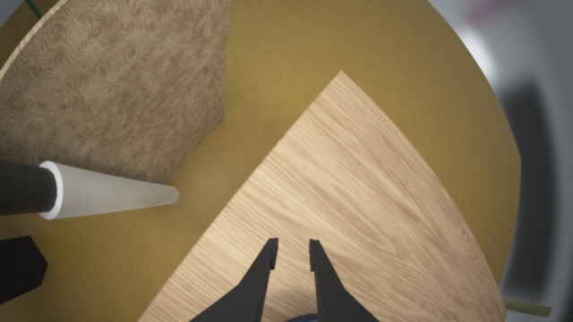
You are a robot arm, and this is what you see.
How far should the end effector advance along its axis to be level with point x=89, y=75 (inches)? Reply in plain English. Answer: The along-axis distance from the fingertips to point x=89, y=75 works out to 2.5 in.
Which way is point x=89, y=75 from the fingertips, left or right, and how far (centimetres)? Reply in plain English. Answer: Compared with the fingertips, point x=89, y=75 sits off to the side by 30.3 cm left.
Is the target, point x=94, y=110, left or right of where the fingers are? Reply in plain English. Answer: From the hand's current position, point x=94, y=110 is to the left.
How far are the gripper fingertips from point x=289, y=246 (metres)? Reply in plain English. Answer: From the fingertips, the distance to point x=289, y=246 comes to 0.149 m.
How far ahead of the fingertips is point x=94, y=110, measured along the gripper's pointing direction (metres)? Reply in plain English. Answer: Measured along the approach axis, the fingertips are short of point x=94, y=110 by 0.110 m.
